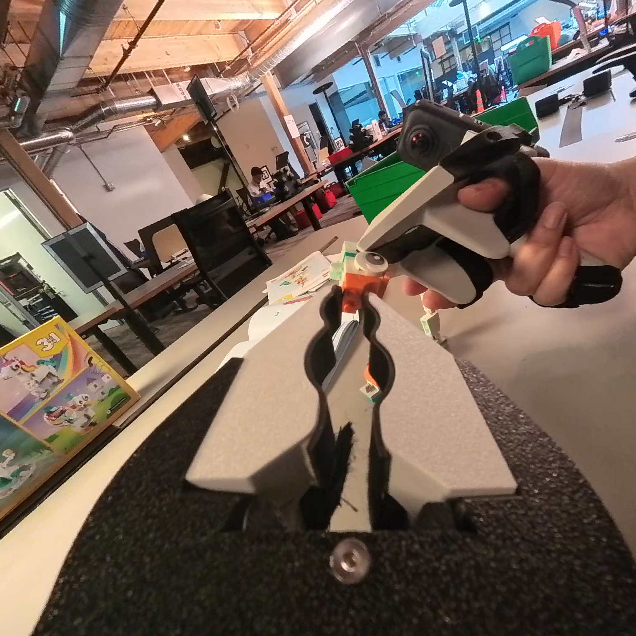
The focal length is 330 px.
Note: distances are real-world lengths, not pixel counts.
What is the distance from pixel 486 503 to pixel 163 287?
2457mm

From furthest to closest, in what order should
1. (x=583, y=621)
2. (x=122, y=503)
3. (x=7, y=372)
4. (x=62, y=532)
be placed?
1. (x=7, y=372)
2. (x=62, y=532)
3. (x=122, y=503)
4. (x=583, y=621)

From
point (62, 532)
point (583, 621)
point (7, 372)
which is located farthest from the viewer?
point (7, 372)

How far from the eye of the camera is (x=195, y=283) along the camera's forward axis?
7.566 feet

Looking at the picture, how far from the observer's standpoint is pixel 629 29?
10.771 feet

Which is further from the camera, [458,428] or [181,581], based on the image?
[458,428]

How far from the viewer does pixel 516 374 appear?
0.674ft

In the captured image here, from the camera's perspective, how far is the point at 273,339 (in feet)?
0.34

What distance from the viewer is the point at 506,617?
1.61 inches

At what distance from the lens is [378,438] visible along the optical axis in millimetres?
71

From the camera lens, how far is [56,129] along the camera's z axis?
5.06m

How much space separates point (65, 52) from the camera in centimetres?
330.0

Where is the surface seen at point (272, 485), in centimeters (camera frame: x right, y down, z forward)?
(-0.9, 3.3, 6.5)

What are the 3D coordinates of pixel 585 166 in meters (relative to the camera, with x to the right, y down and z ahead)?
(0.160, -0.090, 0.188)

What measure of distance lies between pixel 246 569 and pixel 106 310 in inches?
95.76

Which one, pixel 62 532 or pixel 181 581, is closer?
pixel 181 581

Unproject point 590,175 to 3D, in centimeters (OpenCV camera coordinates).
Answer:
(16.1, -8.3, 18.6)

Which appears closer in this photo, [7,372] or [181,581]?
[181,581]

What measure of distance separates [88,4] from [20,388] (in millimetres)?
3788

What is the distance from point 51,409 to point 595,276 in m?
0.54

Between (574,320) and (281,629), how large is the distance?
26.1 centimetres

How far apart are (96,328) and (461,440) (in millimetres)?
2738

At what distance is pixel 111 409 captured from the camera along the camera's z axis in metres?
0.46
